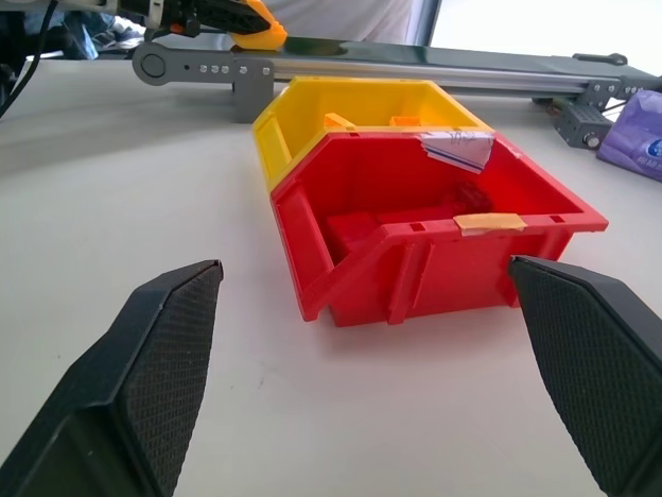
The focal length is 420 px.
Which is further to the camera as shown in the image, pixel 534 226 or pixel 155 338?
pixel 534 226

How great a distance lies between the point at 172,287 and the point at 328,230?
0.679 feet

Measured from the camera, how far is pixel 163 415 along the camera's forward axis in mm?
67

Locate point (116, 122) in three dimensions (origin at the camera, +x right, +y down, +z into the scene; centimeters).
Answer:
(-22.5, -13.2, 43.2)

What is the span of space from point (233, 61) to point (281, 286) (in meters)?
0.271

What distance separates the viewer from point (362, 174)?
0.297m

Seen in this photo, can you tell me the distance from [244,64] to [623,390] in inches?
17.14

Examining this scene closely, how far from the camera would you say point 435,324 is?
0.254 meters

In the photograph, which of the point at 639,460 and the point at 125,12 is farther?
the point at 125,12

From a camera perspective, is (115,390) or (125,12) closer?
(115,390)

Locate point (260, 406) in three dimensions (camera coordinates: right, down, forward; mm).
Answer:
(-34, 76, 202)

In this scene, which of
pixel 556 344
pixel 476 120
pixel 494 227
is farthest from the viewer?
pixel 476 120

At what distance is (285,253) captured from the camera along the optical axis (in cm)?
26.6

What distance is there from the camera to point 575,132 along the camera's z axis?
1.693ft

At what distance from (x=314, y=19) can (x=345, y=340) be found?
2.774 feet

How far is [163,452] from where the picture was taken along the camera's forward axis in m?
0.066

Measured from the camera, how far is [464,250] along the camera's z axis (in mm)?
230

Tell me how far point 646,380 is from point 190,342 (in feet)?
0.247

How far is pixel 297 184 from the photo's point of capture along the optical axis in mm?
286

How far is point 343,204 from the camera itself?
30.8 cm

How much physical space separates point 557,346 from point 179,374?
2.84 inches

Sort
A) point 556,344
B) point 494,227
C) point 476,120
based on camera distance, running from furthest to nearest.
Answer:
point 476,120, point 494,227, point 556,344

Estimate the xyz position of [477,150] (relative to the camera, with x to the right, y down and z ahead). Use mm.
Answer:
(109, -73, 311)
